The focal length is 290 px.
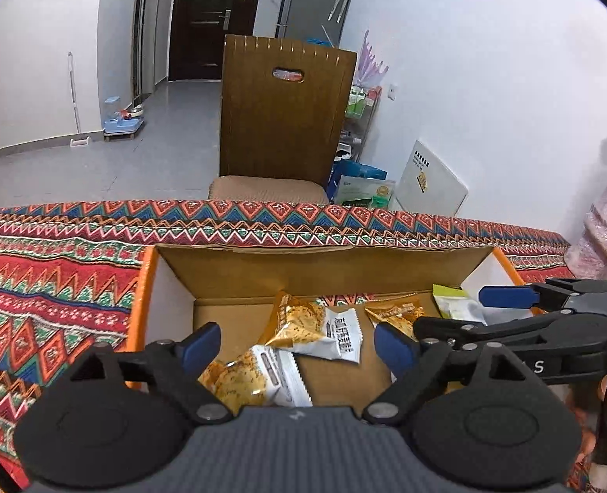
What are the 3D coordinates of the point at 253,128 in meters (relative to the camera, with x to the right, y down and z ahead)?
(-0.146, -0.349, 0.808)

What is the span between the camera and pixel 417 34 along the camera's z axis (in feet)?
3.622

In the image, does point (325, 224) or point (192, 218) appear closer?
point (192, 218)

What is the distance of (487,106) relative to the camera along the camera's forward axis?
79.1cm

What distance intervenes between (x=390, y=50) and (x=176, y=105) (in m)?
2.282

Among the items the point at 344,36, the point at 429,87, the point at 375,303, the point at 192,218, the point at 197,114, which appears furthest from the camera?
the point at 197,114

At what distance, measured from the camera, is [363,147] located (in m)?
1.759

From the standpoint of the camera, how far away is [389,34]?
4.437ft

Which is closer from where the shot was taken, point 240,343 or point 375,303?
point 240,343

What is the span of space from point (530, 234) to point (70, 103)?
2.829 m

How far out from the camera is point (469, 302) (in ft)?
0.857

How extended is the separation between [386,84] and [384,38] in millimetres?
351

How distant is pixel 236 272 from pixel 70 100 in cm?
255.7

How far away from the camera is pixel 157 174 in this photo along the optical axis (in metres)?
1.664

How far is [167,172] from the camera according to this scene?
1.691 m

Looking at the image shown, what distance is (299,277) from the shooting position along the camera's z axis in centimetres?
23.0

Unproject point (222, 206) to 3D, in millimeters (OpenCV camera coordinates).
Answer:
(-95, -47, 333)

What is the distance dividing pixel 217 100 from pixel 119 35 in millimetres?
1404

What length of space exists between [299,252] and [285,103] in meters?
0.711

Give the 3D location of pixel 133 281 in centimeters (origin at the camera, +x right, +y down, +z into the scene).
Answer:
(-15.4, 3.1, 23.1)

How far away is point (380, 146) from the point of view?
155.6cm

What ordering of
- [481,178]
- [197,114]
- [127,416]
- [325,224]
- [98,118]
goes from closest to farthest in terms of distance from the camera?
[127,416] < [325,224] < [481,178] < [98,118] < [197,114]
